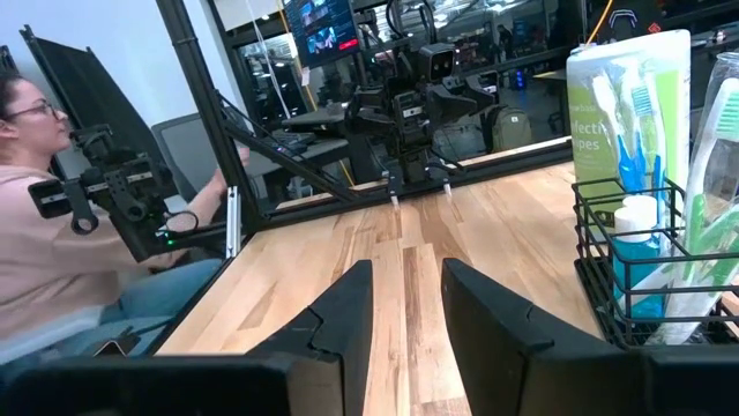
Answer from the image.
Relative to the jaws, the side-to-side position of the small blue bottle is 18 cm to the right.
